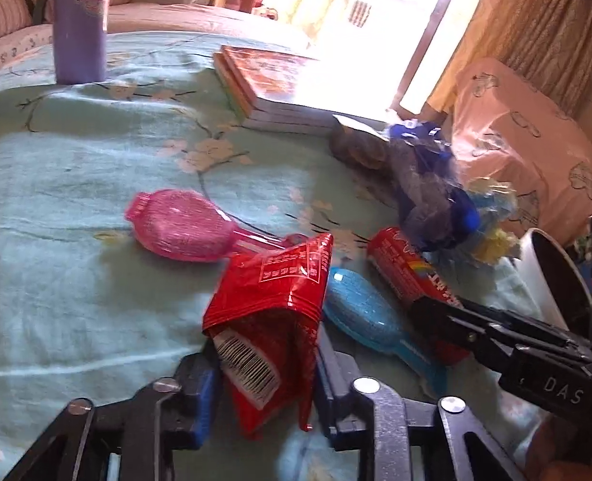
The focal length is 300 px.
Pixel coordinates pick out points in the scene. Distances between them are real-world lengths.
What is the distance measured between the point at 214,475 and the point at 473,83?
199.9cm

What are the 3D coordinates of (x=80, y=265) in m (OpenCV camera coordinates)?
(-0.108, 0.012, 0.120)

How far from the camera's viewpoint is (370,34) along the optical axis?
8.656 ft

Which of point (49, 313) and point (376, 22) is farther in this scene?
point (376, 22)

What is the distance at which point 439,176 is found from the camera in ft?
0.598

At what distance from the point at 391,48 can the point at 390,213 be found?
3293 mm

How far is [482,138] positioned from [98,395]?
154.2 centimetres

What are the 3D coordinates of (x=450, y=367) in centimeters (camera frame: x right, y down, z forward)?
(9.8, 7.7, 15.4)

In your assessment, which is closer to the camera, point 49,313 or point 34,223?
point 49,313

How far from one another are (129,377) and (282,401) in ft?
0.210

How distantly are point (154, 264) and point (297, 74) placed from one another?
283mm

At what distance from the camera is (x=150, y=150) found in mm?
192

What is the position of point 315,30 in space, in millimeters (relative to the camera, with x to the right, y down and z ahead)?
(296, -2432, 2798)

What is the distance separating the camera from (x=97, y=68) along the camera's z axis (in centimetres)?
22.1

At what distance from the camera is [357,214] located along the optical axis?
217 mm

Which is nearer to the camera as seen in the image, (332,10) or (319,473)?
(319,473)

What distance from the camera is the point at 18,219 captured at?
11.9 cm

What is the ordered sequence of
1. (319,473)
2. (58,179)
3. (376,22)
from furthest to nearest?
(376,22) > (58,179) > (319,473)

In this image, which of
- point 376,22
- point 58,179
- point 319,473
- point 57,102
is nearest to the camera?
point 319,473

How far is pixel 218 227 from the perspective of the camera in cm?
15.0

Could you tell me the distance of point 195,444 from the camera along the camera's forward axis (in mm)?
61

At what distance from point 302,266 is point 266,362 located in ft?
0.118

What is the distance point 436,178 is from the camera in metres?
0.181
